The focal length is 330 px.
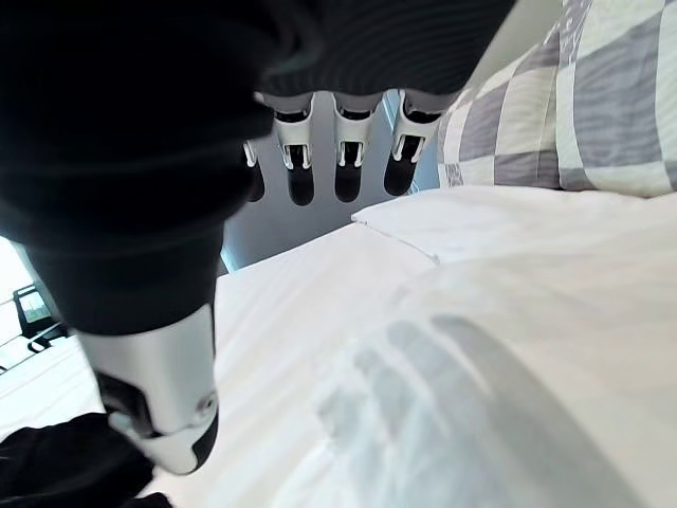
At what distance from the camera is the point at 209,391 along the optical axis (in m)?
0.085

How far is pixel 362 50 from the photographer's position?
61mm

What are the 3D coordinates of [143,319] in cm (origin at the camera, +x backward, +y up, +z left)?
(-6.3, -0.9, 3.4)

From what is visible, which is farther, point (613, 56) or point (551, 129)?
point (551, 129)

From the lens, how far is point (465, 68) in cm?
7.0

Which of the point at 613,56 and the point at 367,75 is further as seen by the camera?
the point at 613,56

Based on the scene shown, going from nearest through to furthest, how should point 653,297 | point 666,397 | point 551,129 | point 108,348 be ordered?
point 108,348 → point 666,397 → point 653,297 → point 551,129

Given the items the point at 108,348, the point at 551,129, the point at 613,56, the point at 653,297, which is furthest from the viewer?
the point at 551,129

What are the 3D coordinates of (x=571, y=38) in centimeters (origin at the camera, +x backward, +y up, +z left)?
(-41.7, 29.2, -31.4)

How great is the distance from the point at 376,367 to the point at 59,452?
193mm

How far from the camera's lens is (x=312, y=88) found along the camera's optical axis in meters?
0.069

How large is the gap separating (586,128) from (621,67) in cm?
7.8

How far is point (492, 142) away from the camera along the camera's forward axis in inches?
24.43

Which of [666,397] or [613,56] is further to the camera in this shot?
[613,56]

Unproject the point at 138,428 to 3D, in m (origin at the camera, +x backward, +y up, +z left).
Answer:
(-0.079, -0.037, 0.043)

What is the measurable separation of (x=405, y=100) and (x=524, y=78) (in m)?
0.552

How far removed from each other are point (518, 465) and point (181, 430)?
141 millimetres

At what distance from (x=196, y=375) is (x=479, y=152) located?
2.369ft

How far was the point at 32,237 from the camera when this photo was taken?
0.157 feet

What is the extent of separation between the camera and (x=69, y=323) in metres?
0.063

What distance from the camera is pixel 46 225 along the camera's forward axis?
0.047 meters

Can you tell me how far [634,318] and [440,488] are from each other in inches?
5.71

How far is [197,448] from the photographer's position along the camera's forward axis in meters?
0.088
